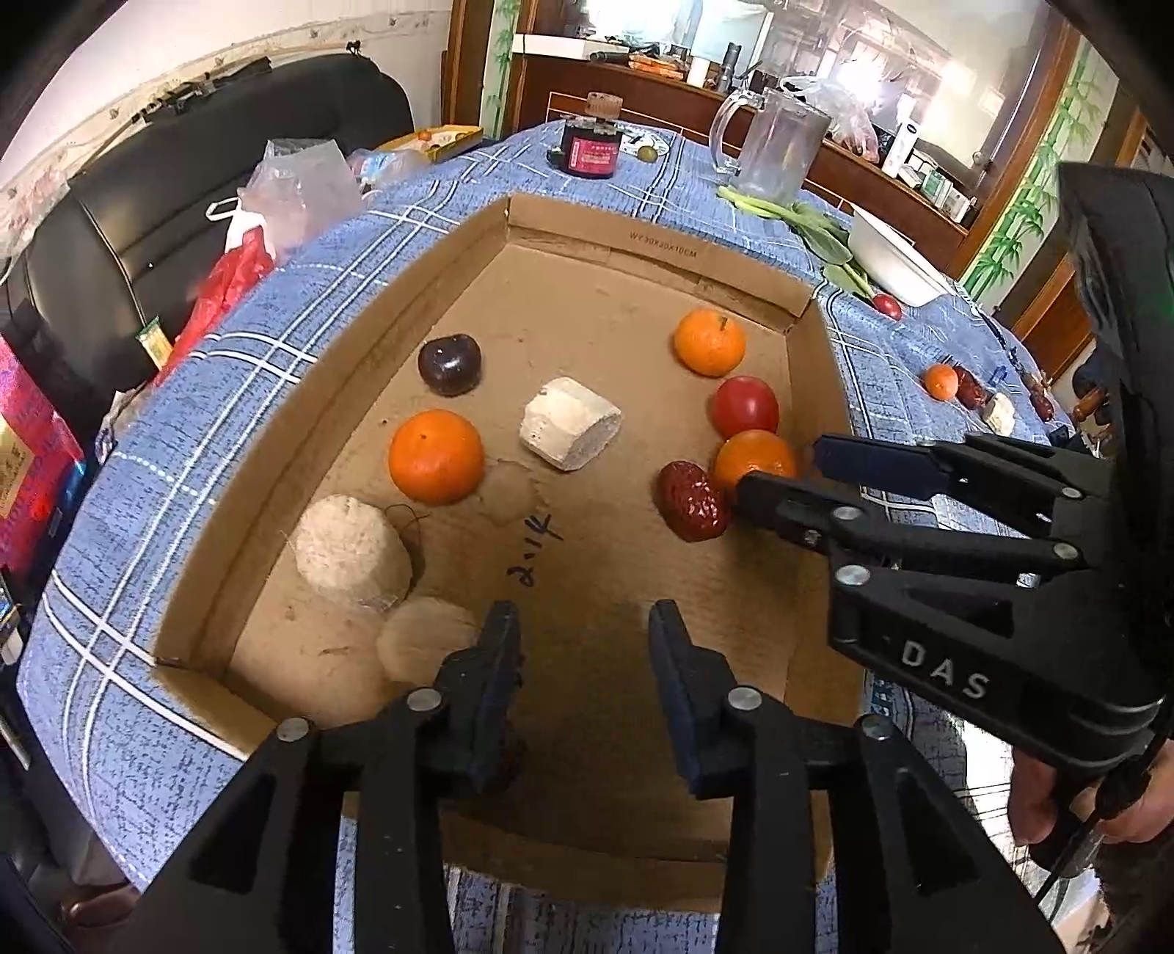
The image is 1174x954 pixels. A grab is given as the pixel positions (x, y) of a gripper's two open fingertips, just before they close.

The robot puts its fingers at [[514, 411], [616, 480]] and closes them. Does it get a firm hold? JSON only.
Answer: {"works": true}

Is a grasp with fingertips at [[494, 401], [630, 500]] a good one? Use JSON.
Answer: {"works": true}

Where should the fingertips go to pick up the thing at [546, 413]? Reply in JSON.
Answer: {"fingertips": [[494, 431], [637, 463]]}

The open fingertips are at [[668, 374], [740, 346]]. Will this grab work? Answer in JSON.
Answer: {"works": true}

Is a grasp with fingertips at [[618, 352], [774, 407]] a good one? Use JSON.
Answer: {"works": false, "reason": "slips"}

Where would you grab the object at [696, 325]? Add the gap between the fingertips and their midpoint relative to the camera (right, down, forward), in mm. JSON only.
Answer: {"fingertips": [[630, 326], [775, 386]], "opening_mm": 83, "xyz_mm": [62, -71, 219]}

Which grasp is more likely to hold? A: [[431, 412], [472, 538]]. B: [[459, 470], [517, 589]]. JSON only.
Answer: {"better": "A", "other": "finger_hits_object"}

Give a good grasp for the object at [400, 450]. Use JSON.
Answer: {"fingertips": [[412, 406], [454, 561]]}

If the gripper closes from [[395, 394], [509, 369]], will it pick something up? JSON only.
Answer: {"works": true}

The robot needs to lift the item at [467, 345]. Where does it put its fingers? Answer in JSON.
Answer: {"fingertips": [[399, 383], [502, 375]]}

